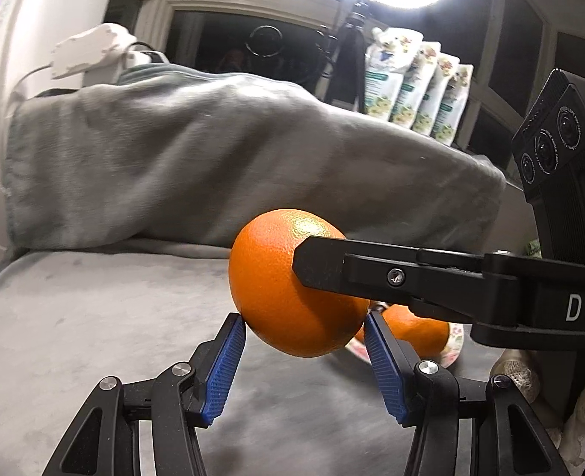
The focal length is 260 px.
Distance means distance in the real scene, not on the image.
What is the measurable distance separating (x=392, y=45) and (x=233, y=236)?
477 mm

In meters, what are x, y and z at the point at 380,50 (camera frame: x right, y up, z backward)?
(0.177, 0.395, -0.425)

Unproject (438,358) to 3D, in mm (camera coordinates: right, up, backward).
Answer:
(145, -119, -212)

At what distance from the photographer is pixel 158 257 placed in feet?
0.949

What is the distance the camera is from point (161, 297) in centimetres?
24.1

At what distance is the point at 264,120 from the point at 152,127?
0.116 meters

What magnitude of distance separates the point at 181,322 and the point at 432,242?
16.36 inches

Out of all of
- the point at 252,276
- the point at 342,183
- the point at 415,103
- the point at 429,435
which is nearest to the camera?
the point at 429,435

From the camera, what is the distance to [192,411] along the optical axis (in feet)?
0.195

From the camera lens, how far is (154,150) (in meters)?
0.232

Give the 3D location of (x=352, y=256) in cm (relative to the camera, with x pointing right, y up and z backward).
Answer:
(1.9, -0.6, -8.2)

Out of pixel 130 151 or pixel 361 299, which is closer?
pixel 361 299

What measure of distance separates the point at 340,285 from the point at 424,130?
1.829 ft

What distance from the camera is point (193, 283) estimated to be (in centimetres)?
26.9

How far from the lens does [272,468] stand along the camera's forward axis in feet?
0.425

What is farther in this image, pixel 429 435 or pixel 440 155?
pixel 440 155

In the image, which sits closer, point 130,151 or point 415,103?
point 130,151

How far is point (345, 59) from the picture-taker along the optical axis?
0.332 metres

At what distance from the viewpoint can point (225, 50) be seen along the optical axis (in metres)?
1.106

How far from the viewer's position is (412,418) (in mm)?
57

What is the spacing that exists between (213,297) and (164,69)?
9.64 inches

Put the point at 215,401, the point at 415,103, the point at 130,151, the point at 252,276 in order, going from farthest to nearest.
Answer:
the point at 415,103, the point at 130,151, the point at 252,276, the point at 215,401

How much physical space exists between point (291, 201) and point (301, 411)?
0.736 ft
